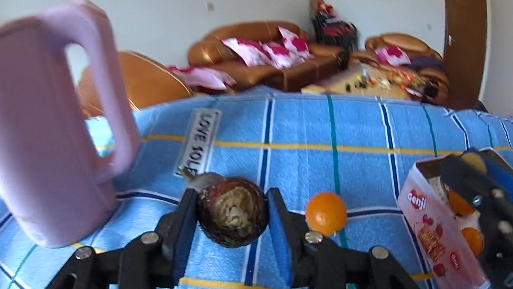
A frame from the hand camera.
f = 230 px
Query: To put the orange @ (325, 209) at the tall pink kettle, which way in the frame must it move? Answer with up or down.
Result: up
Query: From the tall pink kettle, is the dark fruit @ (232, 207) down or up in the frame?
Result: down
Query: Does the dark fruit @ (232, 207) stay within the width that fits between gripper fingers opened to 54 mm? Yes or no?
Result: yes
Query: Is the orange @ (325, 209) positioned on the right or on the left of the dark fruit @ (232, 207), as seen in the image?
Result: right
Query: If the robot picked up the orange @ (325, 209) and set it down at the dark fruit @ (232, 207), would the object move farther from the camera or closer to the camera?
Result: closer
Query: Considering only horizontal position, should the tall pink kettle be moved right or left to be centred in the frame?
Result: right
